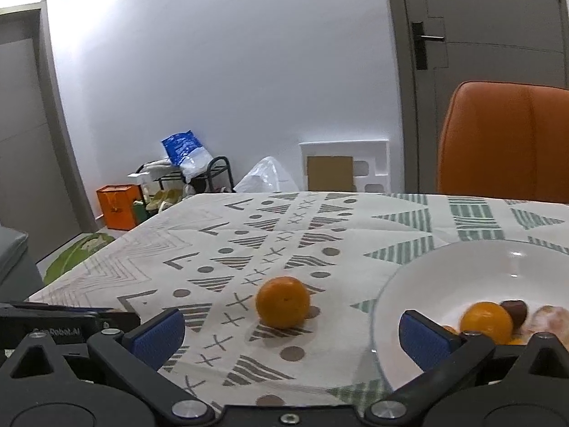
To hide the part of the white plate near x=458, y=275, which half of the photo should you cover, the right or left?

Right

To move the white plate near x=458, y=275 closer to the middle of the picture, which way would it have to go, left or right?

Left

